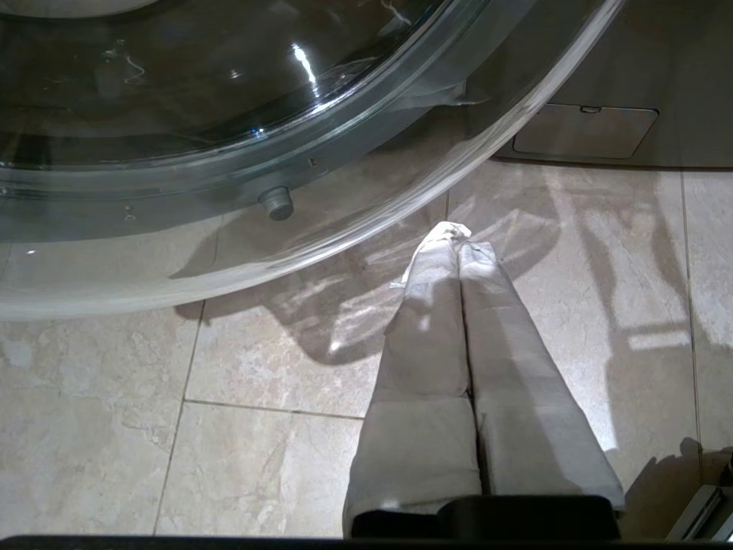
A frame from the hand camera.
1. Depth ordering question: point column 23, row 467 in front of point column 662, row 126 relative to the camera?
No.
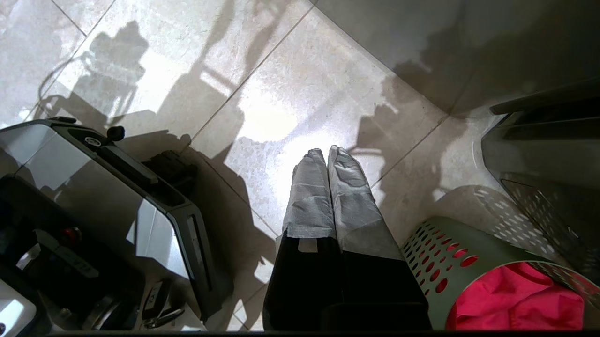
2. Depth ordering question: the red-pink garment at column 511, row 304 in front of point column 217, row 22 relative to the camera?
Yes.
